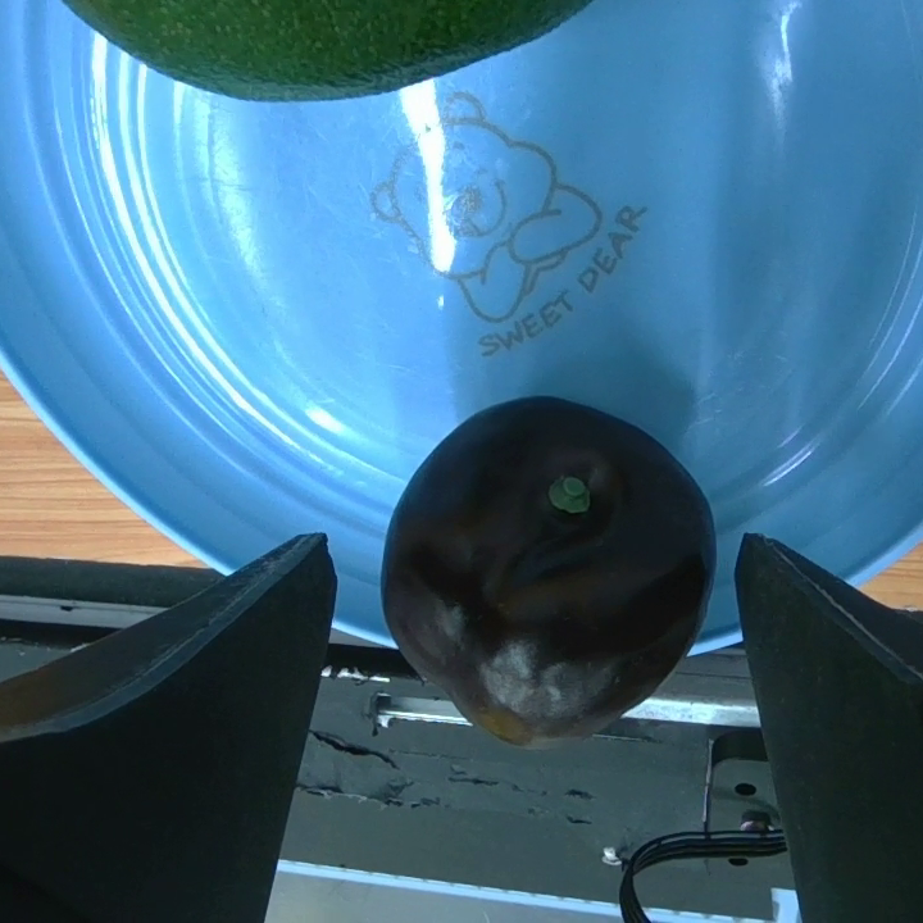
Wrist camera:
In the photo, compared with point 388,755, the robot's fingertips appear higher.
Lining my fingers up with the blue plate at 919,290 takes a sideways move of 7 centimetres to the right.
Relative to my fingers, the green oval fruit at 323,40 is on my left.
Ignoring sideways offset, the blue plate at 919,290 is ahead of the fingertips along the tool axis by 3 centimetres.
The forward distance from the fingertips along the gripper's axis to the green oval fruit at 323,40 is 1 centimetre.
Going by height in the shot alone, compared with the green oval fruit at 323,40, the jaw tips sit lower.
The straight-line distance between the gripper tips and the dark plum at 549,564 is 1 centimetre.
